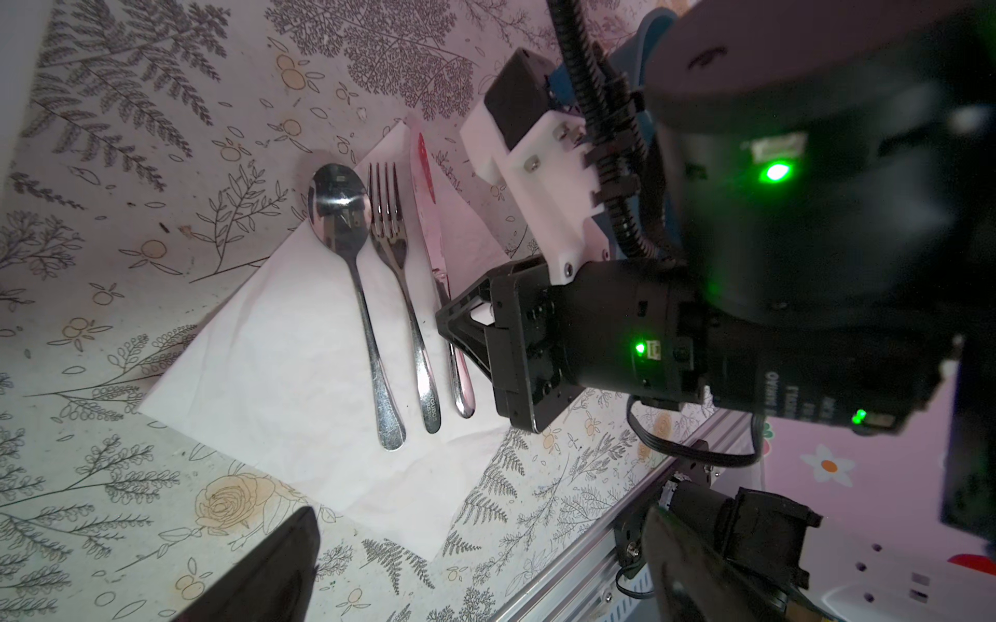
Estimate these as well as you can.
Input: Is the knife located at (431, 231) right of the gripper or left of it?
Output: Left
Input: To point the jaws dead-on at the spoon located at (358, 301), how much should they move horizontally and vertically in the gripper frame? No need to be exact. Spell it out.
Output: Left seventy-four millimetres; up four millimetres
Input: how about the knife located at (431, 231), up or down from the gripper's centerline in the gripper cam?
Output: Up
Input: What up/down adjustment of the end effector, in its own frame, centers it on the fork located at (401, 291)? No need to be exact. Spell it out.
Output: Up four millimetres
